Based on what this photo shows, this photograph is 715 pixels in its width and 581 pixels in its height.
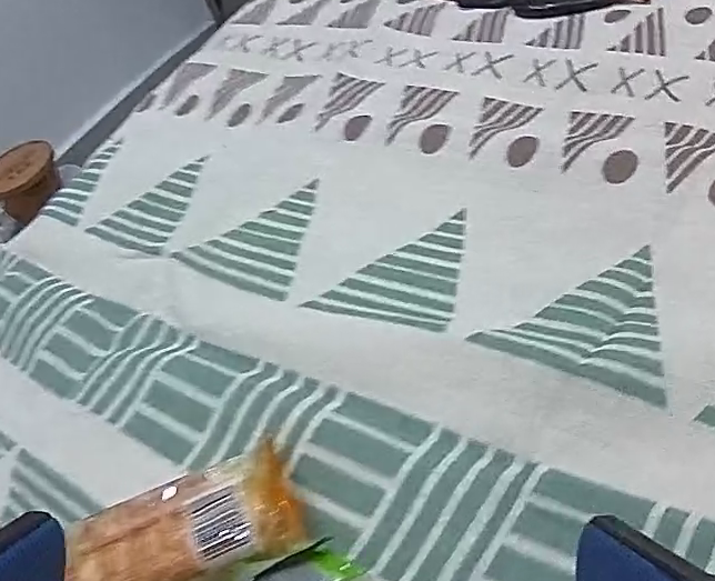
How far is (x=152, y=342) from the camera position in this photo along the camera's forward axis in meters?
0.355

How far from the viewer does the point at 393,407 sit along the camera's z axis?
279 millimetres

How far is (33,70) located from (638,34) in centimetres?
124.2

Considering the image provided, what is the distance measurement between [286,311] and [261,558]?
0.387 ft

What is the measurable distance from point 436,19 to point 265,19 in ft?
0.437

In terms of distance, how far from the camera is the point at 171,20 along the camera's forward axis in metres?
1.567

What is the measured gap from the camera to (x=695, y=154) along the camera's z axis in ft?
1.007

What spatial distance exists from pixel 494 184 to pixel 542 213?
0.031 meters

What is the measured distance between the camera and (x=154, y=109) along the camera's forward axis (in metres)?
0.508

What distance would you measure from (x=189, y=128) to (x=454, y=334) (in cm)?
24.8

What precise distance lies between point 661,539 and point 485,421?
7.1cm

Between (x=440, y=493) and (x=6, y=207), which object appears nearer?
(x=440, y=493)

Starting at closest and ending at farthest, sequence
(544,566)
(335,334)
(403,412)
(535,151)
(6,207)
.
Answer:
(544,566)
(403,412)
(335,334)
(535,151)
(6,207)

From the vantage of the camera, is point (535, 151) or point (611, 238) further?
point (535, 151)

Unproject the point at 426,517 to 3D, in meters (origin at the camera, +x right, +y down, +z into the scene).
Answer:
(0.021, 0.068, 0.244)

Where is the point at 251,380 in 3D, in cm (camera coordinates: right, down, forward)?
(-4.0, 3.4, 31.2)

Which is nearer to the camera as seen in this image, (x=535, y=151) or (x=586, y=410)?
(x=586, y=410)

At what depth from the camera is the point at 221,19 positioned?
5.368 ft

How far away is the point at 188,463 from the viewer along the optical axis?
0.299 m

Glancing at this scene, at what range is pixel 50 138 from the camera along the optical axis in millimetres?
1419

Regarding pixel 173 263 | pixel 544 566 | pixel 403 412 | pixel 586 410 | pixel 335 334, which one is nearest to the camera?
pixel 544 566

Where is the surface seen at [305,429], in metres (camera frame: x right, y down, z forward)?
(-0.018, 0.048, 0.287)

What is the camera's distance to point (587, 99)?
36.1 centimetres
